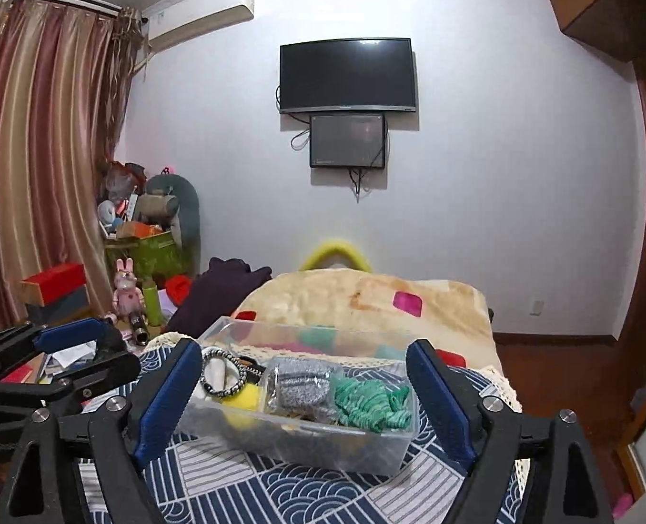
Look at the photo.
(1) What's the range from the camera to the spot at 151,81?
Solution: It's about 161.0 cm away.
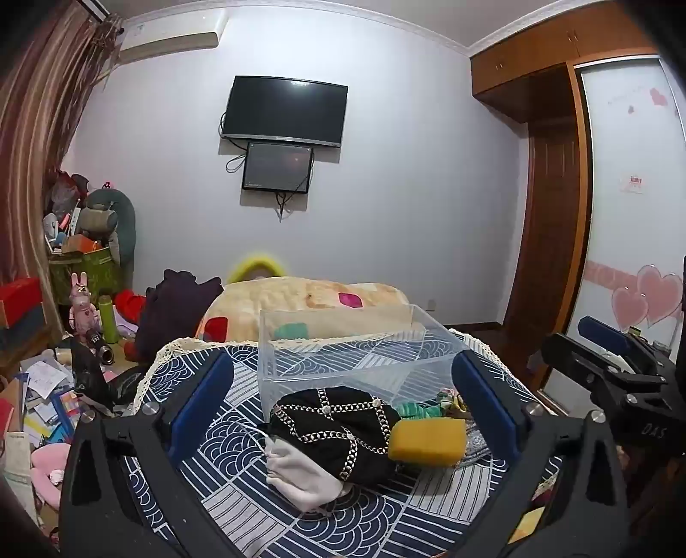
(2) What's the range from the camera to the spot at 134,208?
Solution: It's about 127.5 cm away.
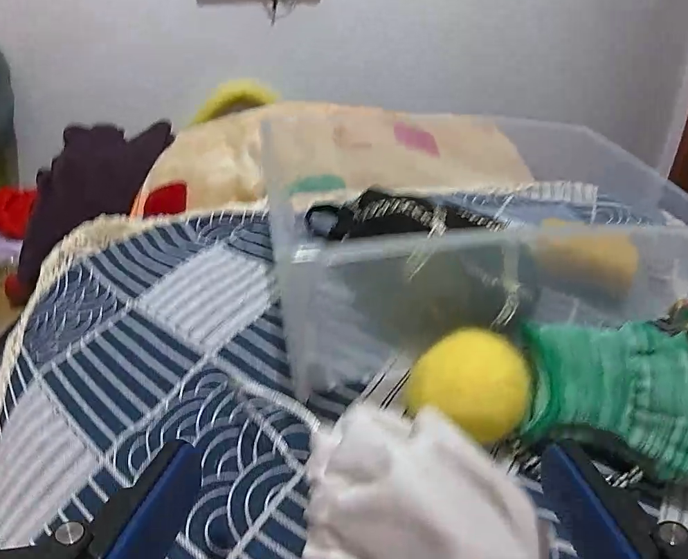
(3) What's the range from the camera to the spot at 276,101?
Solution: It's about 142.2 cm away.
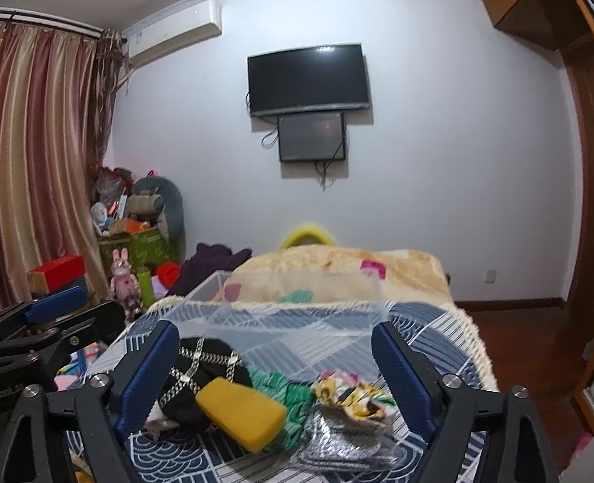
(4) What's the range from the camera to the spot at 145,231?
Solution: It's about 153.9 cm away.
